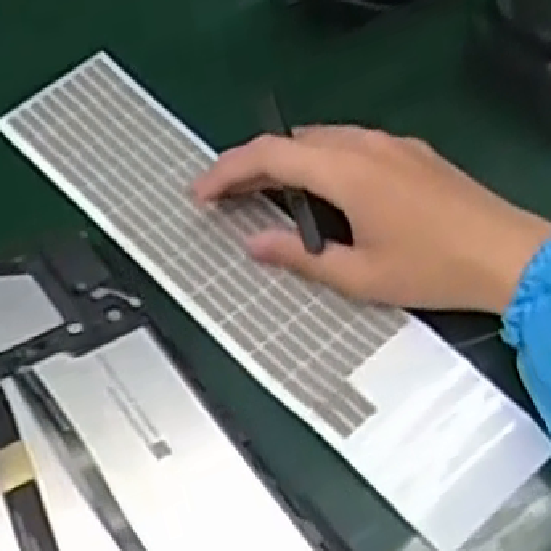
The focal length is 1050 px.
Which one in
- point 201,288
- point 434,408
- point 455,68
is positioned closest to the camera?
point 434,408

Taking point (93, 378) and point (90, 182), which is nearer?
point (93, 378)

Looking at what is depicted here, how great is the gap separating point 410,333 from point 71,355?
14.8cm

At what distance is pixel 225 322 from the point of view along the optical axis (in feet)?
1.592

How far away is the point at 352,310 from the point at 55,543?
0.170 meters

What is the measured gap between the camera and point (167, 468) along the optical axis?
1.362 feet

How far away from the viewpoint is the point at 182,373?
1.457 ft

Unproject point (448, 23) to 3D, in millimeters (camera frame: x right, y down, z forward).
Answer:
(93, -136, 564)

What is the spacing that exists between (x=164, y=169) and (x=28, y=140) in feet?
0.244

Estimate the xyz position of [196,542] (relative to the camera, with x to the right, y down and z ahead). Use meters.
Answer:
(-0.029, 0.100, 0.393)

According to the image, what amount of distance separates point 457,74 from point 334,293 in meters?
0.161

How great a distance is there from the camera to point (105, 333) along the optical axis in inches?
17.91

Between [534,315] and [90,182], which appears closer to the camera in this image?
[534,315]

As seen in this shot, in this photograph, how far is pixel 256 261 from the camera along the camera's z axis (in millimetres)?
501

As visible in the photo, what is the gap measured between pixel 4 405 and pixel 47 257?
3.00 inches

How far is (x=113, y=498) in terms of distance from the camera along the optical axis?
400 millimetres

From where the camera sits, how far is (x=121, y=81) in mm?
568

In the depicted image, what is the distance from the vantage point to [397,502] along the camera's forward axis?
1.400 feet

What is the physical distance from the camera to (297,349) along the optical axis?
47.3cm

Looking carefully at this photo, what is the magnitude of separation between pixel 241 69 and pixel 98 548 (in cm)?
33.1

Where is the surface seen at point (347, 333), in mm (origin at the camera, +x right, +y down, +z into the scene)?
(33, 26, 475)

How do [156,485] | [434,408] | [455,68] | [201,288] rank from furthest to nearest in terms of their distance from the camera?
[455,68] → [201,288] → [434,408] → [156,485]

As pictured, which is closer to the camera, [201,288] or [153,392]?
[153,392]
